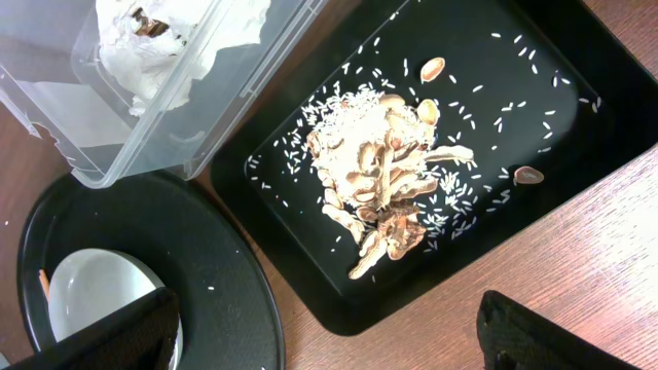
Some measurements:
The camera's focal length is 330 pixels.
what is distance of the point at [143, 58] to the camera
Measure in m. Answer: That's 0.284 meters.
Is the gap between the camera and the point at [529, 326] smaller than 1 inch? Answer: Nope.
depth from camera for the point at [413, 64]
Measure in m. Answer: Roughly 0.255 meters.
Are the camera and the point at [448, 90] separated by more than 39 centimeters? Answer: Nope.
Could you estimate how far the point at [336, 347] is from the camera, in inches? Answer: Approximately 12.5 inches.
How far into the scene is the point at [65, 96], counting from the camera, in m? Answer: It's about 0.287 meters away.
